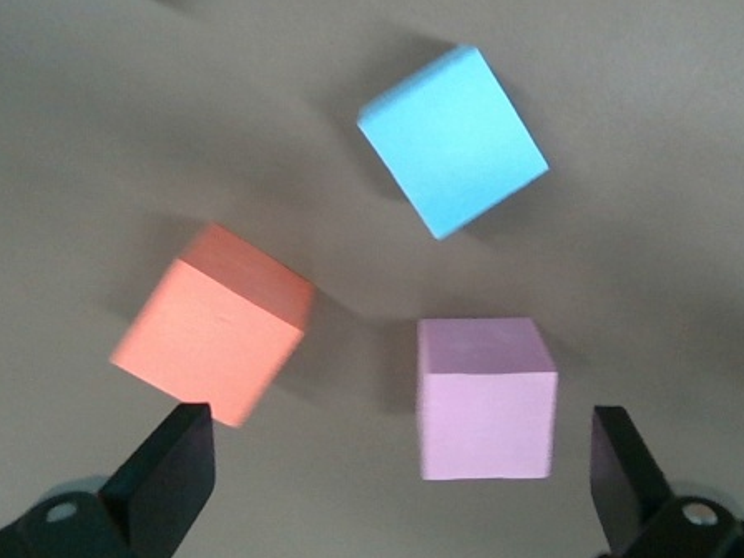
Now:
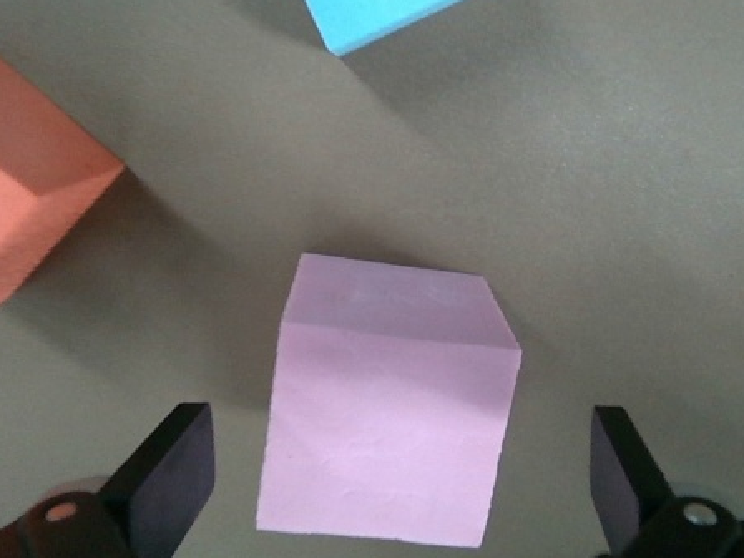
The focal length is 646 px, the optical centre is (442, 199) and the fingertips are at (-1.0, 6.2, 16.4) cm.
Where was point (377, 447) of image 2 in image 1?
[484, 431]
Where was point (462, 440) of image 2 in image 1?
[528, 424]
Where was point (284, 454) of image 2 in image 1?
[435, 440]
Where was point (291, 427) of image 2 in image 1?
[437, 426]
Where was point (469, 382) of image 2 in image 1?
[527, 394]
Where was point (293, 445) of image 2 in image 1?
[439, 435]
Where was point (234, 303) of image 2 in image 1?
[384, 353]
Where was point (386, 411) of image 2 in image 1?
[485, 413]
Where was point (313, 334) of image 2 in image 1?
[441, 378]
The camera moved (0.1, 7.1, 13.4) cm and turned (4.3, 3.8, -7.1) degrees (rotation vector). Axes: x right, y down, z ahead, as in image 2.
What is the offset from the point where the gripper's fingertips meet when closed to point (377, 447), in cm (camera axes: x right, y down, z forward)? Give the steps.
Match in image 1: (484, 431)
Lens distortion: small
Corrected for the turn = (484, 431) rotated by (-4.3, -3.8, 7.1) degrees = (409, 488)
Parallax in y = 488 − 447 = 41 px
Pixels from centre = 488 − 199 = 289 px
Depth = (focal length × move down − pixels from centre × move ahead) / parallax = (646 × 7.1 − 289 × 13.4) / 41 = (4586.6 − 3872.6) / 41 = 714 / 41 = 17.4 cm
Right of the camera = (x − centre x) × depth / focal length = (377 − 442) × 17.4 / 646 = -1.8 cm
Down from the camera = (y − centre y) × depth / focal length = (447 − 199) × 17.4 / 646 = 6.7 cm
From the fingertips = (right, down, depth) − fingertips = (-1.8, 6.7, 17.4) − (-1.0, 6.2, 16.4) = (-0.8, 0.5, 1.0) cm
Between the fingers? maybe
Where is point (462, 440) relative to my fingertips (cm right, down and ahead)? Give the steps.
Match in image 1: (528, 424)
Lens distortion: small
Corrected for the turn = (528, 424) rotated by (-4.3, -3.8, 7.1) degrees = (455, 485)
Parallax in y = 485 − 440 = 45 px
Pixels from centre = 485 − 199 = 286 px
Depth = (focal length × move down − pixels from centre × move ahead) / parallax = (646 × 7.1 − 286 × 13.4) / 45 = (4586.6 − 3832.4) / 45 = 754.2 / 45 = 16.8 cm
Right of the camera = (x − centre x) × depth / focal length = (462 − 442) × 16.8 / 646 = 0.5 cm
Down from the camera = (y − centre y) × depth / focal length = (440 − 199) × 16.8 / 646 = 6.3 cm
From the fingertips = (right, down, depth) − fingertips = (0.5, 6.3, 16.8) − (-1.0, 6.2, 16.4) = (1.5, 0.1, 0.4) cm
Between the fingers? yes
